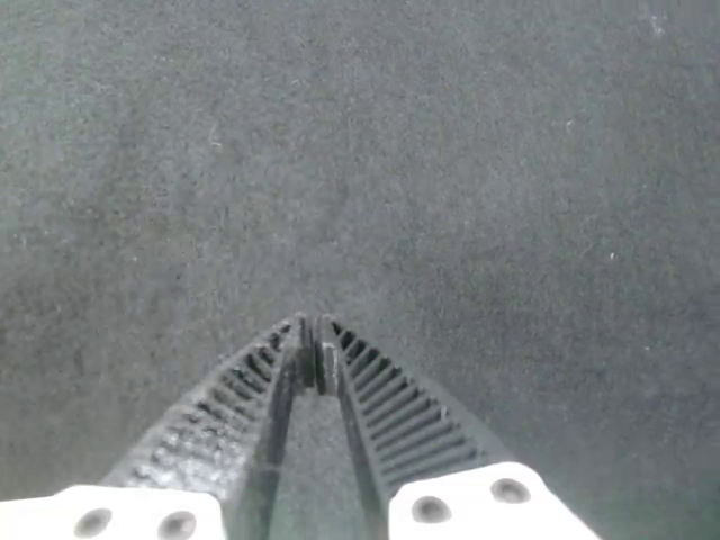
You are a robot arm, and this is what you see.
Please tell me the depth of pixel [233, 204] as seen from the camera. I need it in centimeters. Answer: about 18.5 centimeters
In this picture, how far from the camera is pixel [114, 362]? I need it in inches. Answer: about 7.0 inches
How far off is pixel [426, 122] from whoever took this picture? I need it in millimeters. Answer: about 187 millimeters
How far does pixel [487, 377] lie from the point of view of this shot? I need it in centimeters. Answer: about 16.9 centimeters
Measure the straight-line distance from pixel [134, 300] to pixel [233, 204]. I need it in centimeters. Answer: about 4.8 centimeters
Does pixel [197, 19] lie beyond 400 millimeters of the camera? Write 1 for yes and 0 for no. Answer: 0
